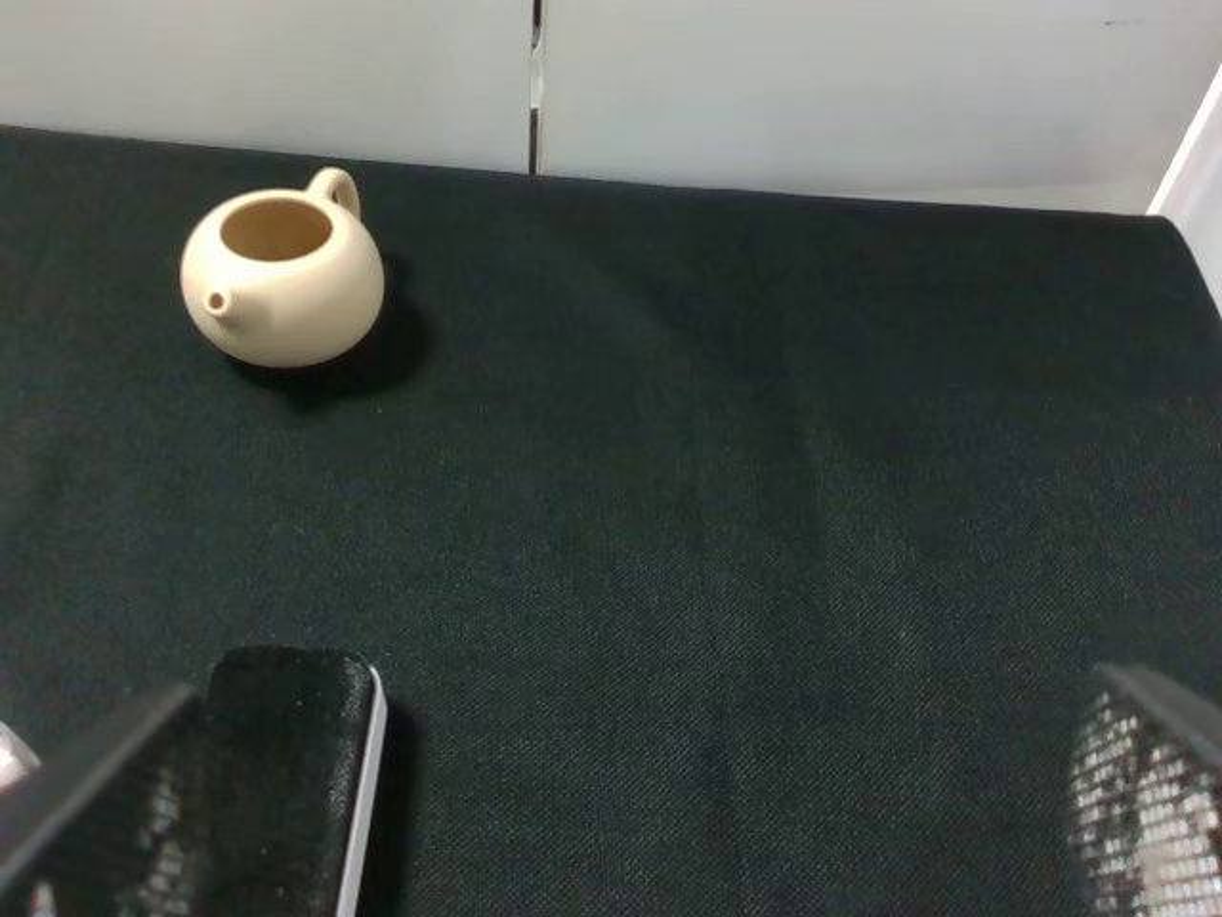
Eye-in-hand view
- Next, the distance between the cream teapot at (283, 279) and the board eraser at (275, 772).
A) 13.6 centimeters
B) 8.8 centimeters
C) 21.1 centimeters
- C
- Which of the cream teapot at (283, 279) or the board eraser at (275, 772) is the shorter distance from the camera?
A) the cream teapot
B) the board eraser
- B
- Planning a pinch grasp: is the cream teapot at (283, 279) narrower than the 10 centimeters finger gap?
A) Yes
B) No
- A
